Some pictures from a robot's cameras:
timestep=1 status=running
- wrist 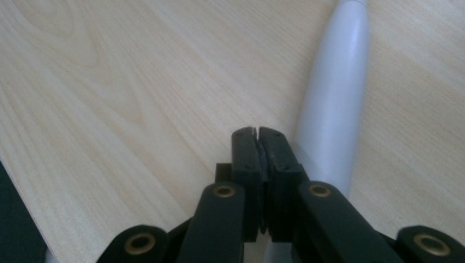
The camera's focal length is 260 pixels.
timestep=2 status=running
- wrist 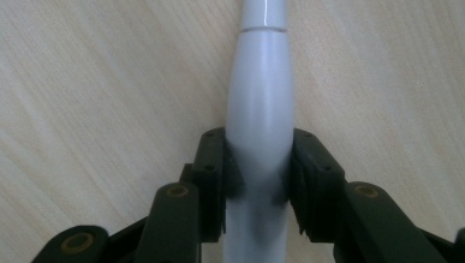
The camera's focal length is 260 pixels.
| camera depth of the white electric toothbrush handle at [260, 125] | 8 cm |
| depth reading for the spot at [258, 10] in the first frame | 16 cm |
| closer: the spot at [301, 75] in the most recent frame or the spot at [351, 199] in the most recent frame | The spot at [351, 199] in the most recent frame |
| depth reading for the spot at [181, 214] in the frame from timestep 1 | 11 cm |
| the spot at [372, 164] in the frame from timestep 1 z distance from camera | 12 cm |
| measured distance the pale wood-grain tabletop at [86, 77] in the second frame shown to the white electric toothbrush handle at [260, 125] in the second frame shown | 7 cm |
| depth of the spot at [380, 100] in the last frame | 11 cm |
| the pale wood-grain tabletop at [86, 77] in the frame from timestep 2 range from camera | 10 cm |
